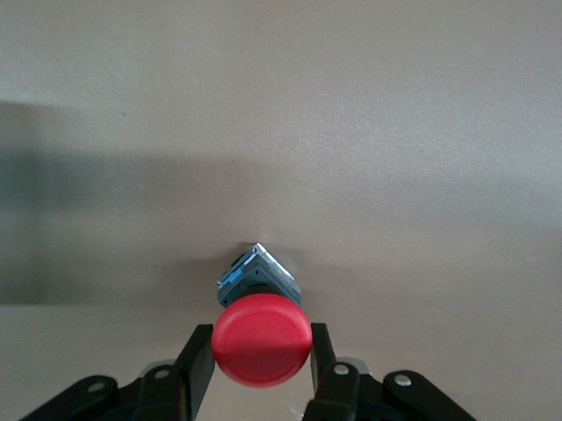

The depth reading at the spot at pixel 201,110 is 7.2 in.
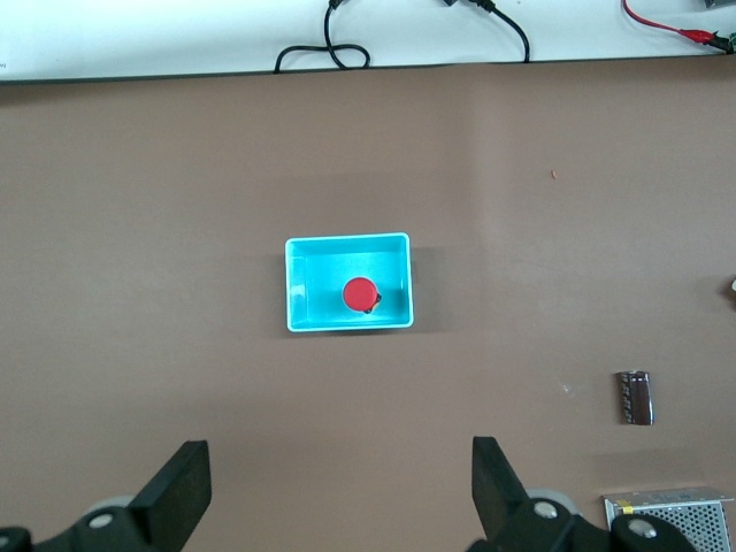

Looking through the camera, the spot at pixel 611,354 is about 21.8 in away.
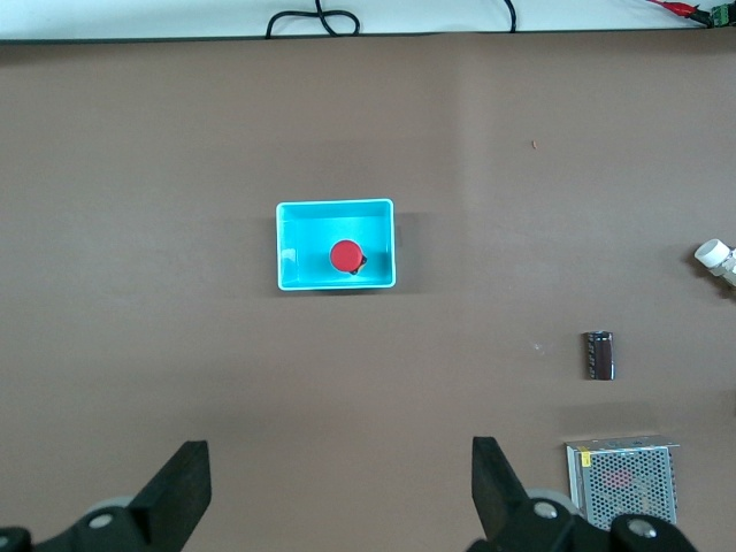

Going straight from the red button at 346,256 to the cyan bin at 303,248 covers 4.1 in.
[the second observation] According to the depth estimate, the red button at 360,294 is 19.7 in from the camera.
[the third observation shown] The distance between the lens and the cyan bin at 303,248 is 24.3 in.
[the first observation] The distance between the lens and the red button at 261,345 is 5.1 in.
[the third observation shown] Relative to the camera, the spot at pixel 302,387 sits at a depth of 24.1 in.
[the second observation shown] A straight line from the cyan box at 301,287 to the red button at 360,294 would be 4.1 in long.
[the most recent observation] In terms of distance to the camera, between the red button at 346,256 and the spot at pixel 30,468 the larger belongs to the spot at pixel 30,468.
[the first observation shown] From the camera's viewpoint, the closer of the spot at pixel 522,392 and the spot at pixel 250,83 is the spot at pixel 250,83.
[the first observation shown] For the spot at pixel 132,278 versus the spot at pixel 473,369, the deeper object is the spot at pixel 473,369.
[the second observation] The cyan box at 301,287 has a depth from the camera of 22.5 in.
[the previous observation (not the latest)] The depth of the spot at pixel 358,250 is 22.4 in.
